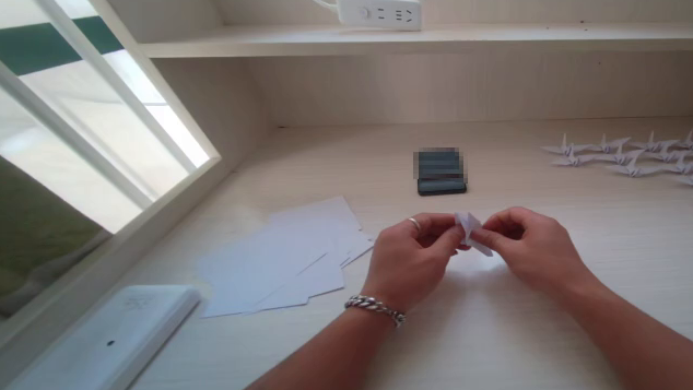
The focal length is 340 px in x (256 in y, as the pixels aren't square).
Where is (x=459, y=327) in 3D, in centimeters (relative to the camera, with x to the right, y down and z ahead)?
(10.5, 17.2, 32.0)

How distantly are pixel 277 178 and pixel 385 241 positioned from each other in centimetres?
34.8

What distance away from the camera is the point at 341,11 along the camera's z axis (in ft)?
1.64

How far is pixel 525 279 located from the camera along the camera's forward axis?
10.54 inches

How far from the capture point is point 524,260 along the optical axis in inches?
10.63

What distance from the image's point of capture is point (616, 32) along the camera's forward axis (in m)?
0.41

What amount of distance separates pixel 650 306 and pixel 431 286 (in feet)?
0.70

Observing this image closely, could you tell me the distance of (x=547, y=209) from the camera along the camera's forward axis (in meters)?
0.40

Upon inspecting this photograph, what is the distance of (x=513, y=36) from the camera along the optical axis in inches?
17.17

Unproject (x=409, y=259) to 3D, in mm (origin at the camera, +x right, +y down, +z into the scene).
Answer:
(51, 72, 288)

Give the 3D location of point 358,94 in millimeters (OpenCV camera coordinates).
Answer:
(28, -263, 712)

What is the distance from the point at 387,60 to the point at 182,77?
36.9cm

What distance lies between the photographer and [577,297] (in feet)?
0.74

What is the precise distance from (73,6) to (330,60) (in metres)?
0.32

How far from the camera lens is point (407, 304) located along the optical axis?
28.6cm

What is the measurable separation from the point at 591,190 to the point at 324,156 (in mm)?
451

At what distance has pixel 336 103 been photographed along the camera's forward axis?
0.73 m
